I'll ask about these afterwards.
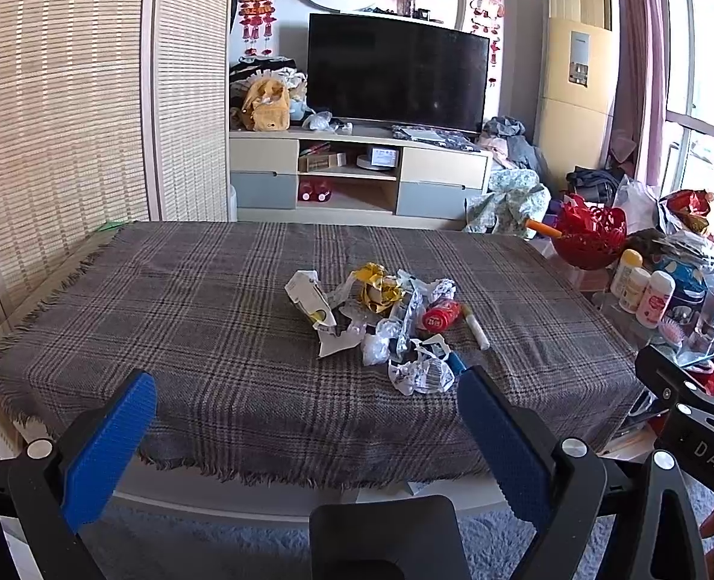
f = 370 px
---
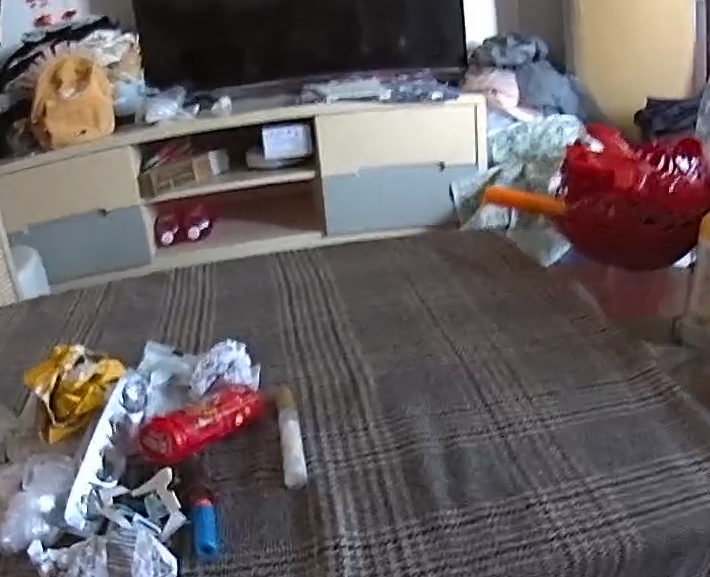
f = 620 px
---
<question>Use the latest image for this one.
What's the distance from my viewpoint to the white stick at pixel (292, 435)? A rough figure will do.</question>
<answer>15 inches</answer>
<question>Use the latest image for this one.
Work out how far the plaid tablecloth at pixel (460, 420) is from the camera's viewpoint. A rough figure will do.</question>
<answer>16 inches</answer>
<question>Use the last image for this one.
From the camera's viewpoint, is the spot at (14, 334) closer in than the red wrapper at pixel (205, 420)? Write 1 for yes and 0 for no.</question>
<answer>0</answer>
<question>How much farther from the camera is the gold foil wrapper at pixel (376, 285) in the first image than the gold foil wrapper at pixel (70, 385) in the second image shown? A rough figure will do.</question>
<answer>5 inches</answer>
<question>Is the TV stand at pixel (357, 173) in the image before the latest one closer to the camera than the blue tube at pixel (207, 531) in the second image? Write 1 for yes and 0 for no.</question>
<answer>0</answer>
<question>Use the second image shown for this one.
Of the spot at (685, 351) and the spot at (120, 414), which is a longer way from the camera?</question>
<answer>the spot at (685, 351)</answer>
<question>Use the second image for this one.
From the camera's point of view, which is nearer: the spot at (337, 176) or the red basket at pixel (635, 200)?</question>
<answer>the red basket at pixel (635, 200)</answer>
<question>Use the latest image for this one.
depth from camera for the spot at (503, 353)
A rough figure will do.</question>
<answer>19 inches</answer>
